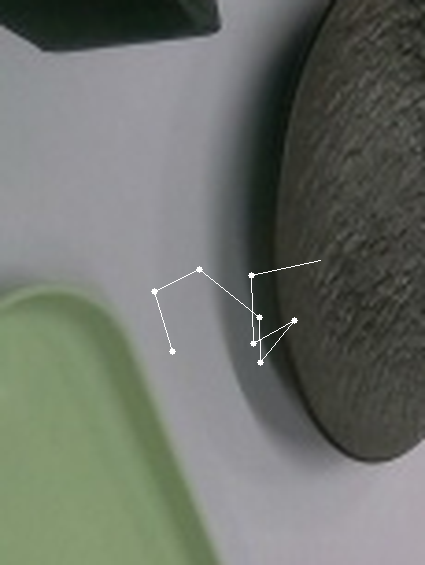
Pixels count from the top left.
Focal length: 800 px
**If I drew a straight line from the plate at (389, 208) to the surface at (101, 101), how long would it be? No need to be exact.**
174mm

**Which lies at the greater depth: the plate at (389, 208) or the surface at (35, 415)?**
the plate at (389, 208)

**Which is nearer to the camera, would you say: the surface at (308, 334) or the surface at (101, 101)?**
the surface at (101, 101)

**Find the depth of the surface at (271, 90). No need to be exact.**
286mm

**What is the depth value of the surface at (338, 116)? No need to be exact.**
309mm

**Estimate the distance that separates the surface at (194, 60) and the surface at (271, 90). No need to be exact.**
43mm

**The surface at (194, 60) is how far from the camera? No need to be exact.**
253mm

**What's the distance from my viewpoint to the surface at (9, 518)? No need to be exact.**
206mm

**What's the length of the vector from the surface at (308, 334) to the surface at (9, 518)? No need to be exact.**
135mm

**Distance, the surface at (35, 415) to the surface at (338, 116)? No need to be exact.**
169mm

